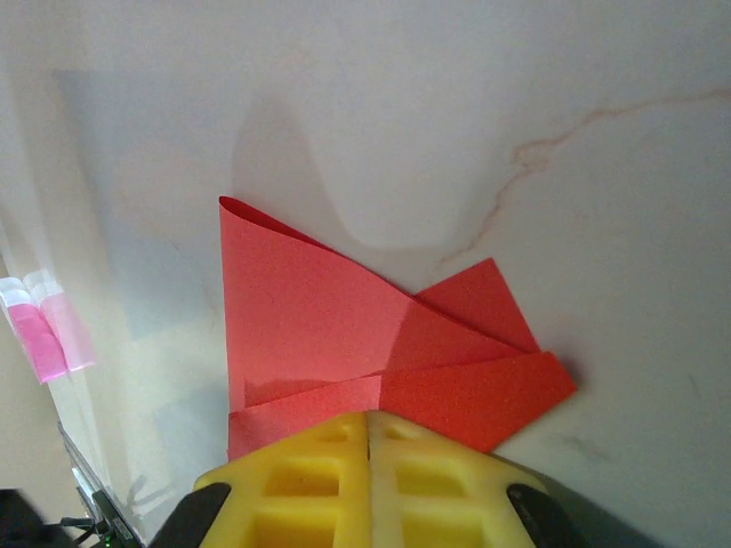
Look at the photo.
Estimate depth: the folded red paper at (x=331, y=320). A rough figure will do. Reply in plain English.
Roughly 9 cm.
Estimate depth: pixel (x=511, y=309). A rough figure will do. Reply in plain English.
Roughly 6 cm.
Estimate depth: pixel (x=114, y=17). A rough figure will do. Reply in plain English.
Roughly 13 cm.
